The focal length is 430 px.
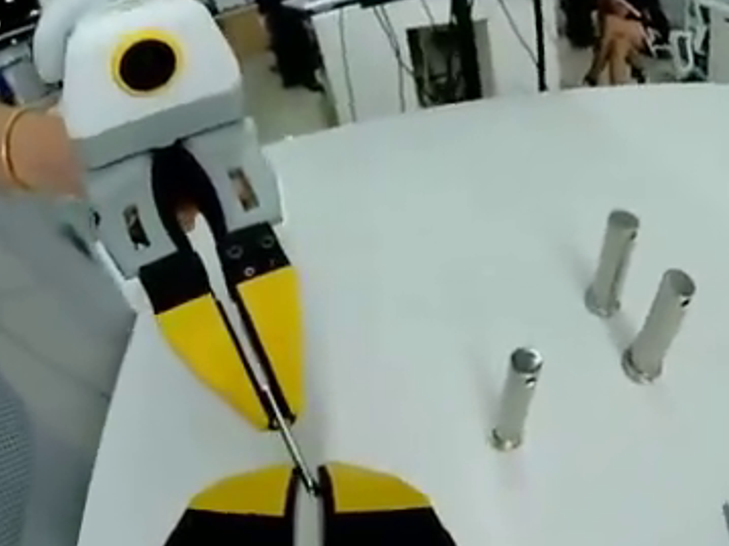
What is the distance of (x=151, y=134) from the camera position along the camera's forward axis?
6.10 inches

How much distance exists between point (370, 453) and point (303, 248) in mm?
184

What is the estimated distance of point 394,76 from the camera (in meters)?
1.767

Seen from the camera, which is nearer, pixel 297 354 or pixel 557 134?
pixel 297 354

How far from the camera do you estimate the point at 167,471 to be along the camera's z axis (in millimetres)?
200

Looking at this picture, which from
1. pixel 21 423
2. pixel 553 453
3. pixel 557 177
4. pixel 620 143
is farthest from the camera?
pixel 620 143

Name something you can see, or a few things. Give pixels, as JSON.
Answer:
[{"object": "cotter pin", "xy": [289, 441]}]

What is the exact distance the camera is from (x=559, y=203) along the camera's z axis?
1.091 feet

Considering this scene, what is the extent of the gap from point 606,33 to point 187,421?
7.883 feet

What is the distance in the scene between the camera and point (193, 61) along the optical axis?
5.53 inches

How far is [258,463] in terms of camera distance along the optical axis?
0.202 m

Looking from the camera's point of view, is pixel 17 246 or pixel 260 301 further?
pixel 17 246

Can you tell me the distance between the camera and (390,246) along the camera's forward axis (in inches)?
12.72

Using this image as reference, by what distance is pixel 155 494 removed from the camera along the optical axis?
189mm

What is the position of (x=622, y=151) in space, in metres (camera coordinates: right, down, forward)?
(0.280, -0.125, 0.386)

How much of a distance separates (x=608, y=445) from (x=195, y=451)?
21.9cm

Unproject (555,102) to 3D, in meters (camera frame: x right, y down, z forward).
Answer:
(0.260, -0.220, 0.500)

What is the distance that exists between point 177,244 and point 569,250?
26.1 centimetres
